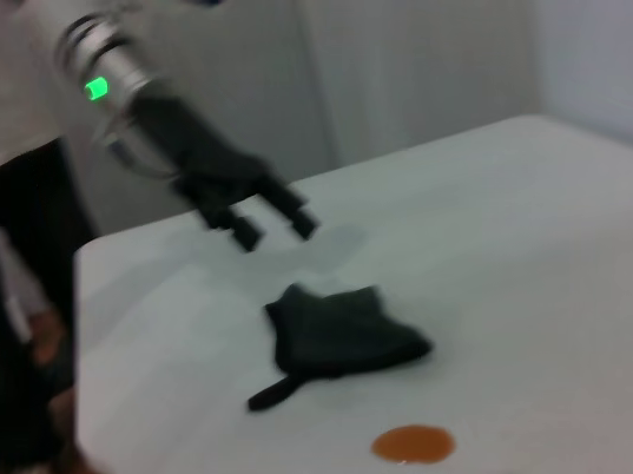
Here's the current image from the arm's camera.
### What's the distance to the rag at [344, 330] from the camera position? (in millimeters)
Approx. 525 mm.

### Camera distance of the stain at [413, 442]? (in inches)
Approx. 17 in.

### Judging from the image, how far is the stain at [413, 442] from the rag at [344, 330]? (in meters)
Approx. 0.12 m.

